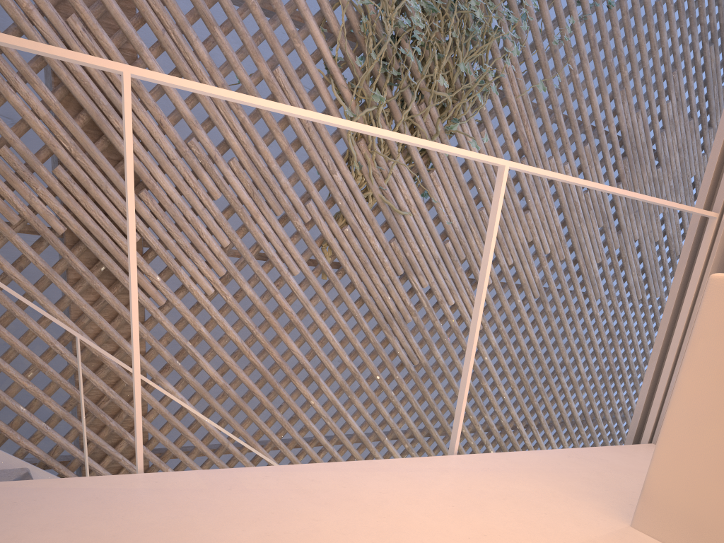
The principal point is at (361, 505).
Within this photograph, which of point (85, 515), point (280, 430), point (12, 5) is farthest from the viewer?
point (280, 430)

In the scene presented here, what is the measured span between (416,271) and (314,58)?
862 mm

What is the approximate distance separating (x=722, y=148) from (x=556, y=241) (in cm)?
195

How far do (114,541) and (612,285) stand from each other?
349 centimetres

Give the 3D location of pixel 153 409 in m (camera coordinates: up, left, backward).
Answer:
(0.37, 0.80, -2.22)

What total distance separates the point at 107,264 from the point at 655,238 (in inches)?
122

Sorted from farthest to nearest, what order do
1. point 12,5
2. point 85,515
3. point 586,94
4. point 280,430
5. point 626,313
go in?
point 586,94 → point 626,313 → point 280,430 → point 12,5 → point 85,515

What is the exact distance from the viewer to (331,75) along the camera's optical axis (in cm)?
209

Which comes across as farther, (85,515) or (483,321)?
(483,321)

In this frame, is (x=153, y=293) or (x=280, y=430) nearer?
(x=153, y=293)

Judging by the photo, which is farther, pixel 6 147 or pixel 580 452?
pixel 6 147

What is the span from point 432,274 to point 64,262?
59.5 inches

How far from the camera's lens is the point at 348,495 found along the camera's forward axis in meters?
0.84

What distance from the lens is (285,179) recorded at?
212cm

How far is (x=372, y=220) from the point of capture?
2.37 m

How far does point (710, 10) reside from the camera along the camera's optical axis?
3008 millimetres

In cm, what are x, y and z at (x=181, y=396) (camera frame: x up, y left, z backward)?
(41, 68, -220)

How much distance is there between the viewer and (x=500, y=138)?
4.02 m

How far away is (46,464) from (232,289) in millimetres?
1975

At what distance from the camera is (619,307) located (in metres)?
3.49

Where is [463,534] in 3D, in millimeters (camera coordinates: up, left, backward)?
(-38, -133, -761)

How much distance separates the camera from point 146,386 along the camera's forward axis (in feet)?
7.14

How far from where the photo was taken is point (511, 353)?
3125mm
